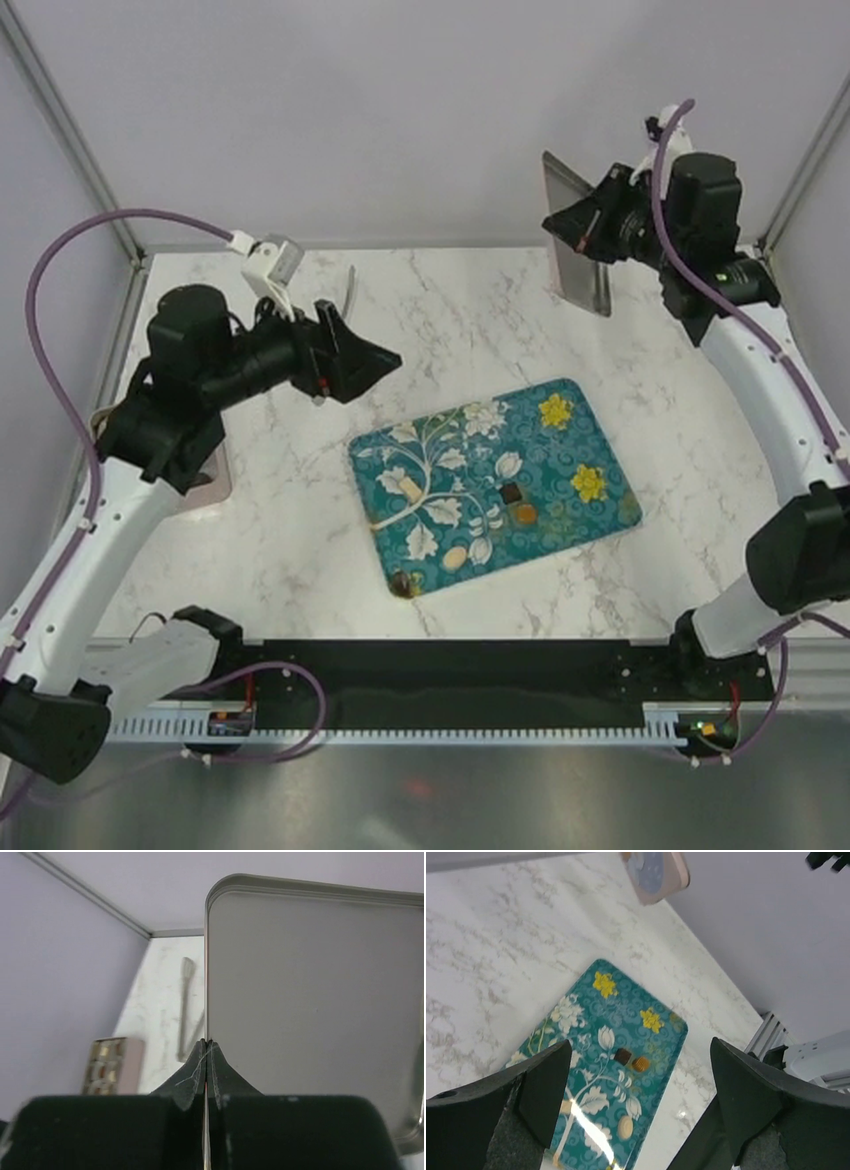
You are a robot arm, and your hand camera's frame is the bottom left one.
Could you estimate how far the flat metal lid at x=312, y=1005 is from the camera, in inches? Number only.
8

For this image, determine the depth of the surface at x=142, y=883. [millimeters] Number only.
623

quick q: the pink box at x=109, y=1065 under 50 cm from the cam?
no

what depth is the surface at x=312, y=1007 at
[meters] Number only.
0.20

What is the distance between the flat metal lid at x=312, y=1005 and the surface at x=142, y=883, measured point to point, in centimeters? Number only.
58

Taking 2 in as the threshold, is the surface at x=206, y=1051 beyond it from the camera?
yes

